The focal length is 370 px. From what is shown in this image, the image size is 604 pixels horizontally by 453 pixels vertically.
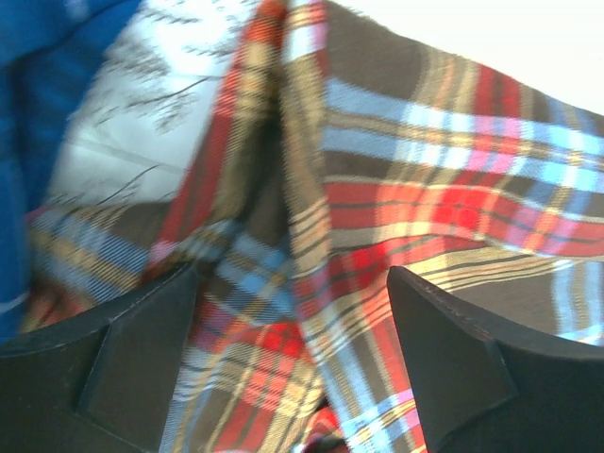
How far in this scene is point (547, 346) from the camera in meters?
0.07

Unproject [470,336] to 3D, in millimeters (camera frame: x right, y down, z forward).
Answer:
(39, 24, 81)

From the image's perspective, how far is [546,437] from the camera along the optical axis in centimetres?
6.1

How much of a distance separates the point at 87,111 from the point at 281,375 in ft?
0.42

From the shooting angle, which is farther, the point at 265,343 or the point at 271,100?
the point at 265,343

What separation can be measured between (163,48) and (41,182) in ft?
0.20

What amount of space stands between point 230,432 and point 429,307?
110mm

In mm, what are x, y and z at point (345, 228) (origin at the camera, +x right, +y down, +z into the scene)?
(19, 0, 136)

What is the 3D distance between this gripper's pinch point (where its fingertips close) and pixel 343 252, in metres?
0.02

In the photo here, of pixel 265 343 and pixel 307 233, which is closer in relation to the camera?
pixel 307 233

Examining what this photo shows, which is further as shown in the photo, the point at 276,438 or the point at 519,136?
the point at 276,438

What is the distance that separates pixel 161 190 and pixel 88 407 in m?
0.09

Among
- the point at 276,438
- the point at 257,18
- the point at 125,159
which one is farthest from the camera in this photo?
the point at 276,438

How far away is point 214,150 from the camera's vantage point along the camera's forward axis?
0.398 ft

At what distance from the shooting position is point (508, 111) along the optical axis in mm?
128

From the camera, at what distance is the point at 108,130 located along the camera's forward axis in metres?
0.13

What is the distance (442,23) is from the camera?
0.433 ft

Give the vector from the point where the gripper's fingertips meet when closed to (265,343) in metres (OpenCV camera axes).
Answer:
(-0.011, 0.029, 0.006)

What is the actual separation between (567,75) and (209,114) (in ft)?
0.46

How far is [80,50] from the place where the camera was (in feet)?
0.35

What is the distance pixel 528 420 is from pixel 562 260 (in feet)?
0.39

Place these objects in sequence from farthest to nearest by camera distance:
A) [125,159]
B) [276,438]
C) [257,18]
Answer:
[276,438] > [125,159] > [257,18]

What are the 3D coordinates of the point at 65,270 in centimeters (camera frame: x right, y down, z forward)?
(-7.4, 1.3, 11.8)

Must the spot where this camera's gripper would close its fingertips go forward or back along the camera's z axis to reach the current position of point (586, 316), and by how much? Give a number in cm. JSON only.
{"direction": "forward", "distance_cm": 2.1}

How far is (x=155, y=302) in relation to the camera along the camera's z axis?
0.357ft

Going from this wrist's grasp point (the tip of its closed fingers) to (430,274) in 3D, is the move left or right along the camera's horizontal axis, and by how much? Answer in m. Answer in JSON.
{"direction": "right", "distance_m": 0.059}

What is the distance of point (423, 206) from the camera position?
0.14 m
